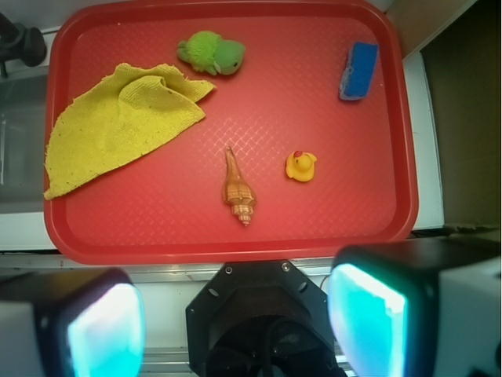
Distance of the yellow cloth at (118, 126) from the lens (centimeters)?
27.9cm
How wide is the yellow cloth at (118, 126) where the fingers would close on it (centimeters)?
8.6cm
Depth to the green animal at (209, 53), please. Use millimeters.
269mm
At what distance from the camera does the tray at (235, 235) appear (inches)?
11.1in
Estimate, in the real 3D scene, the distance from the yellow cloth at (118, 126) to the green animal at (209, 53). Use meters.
0.126m
